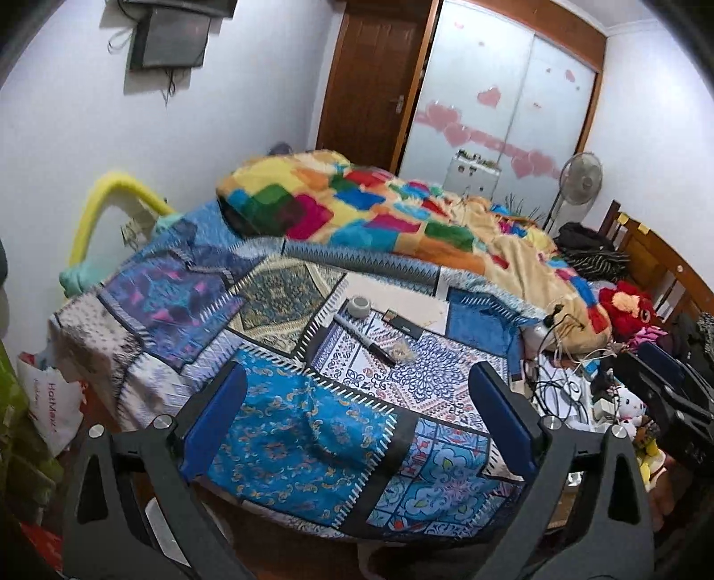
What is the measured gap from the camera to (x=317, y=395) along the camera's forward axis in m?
0.333

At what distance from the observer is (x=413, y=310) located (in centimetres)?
49.9

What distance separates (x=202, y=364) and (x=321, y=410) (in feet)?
0.577

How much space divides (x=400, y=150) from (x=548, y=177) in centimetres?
128.4

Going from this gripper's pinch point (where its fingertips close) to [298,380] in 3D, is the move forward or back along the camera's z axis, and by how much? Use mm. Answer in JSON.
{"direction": "forward", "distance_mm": 213}

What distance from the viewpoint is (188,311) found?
37.0 centimetres

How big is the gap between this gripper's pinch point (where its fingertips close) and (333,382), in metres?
0.245

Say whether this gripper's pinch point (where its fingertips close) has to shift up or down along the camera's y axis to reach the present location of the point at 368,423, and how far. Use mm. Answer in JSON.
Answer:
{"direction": "down", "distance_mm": 135}

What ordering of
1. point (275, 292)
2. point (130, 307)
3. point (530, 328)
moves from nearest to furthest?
point (130, 307) < point (275, 292) < point (530, 328)

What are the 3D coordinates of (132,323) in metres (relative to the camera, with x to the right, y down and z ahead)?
(-0.326, 0.051, 0.295)

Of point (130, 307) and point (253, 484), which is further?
point (130, 307)

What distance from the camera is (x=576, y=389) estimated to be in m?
0.483

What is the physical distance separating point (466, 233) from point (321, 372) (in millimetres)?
536

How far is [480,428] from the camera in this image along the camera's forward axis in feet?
1.067

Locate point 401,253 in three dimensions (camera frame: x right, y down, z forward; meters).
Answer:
(0.102, -0.079, 0.625)

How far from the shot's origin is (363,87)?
2.174 m

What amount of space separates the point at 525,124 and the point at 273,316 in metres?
2.281

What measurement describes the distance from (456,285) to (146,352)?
1.978 ft

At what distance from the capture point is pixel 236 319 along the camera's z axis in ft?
1.331

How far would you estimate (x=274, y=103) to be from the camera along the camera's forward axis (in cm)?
167.1

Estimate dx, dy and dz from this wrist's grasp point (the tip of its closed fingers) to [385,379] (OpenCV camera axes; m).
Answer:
(0.039, 0.095, 0.242)

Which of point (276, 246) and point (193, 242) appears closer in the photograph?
point (193, 242)

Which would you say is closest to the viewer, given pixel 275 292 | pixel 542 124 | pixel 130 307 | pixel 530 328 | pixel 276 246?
pixel 130 307

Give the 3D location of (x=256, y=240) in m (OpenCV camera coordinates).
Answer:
(-0.283, -0.131, 0.723)

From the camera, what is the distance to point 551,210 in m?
1.725

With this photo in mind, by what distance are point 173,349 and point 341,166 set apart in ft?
3.224

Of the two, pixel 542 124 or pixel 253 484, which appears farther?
pixel 542 124
